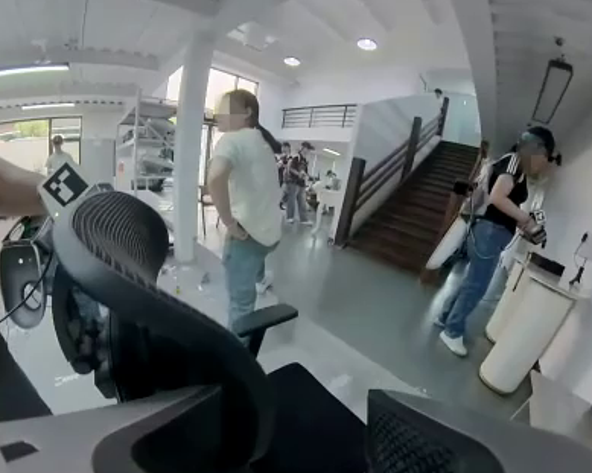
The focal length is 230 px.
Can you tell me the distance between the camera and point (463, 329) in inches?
53.93

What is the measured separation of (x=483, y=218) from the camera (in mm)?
1256

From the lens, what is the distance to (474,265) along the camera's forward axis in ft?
4.27

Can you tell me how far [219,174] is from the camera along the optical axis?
1.04 m

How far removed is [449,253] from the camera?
1.39m

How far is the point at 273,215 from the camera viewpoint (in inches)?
47.10

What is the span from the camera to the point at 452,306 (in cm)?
159.4

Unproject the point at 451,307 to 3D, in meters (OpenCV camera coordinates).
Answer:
(1.269, 0.534, 1.604)

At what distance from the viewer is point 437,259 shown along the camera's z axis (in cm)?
142.5

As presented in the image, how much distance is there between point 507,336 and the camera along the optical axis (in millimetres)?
1047

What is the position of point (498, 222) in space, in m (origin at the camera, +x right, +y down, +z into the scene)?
(1.258, -0.140, 1.195)
